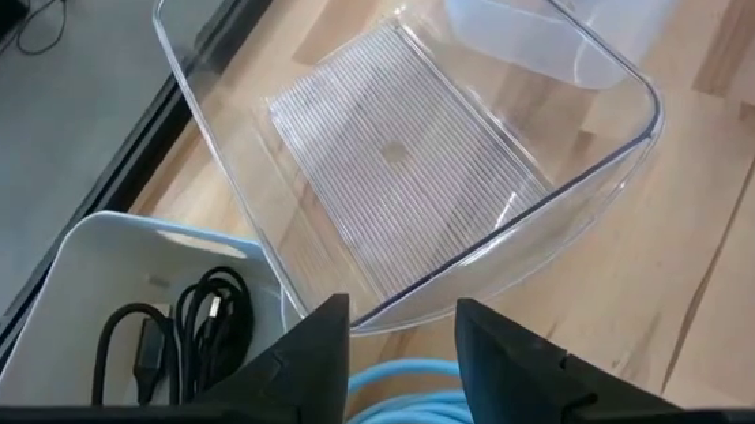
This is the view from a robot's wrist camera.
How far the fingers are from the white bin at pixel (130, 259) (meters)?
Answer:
0.215 metres.
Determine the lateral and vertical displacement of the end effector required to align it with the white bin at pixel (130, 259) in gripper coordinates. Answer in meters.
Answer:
Left by 0.150 metres / down by 0.047 metres.
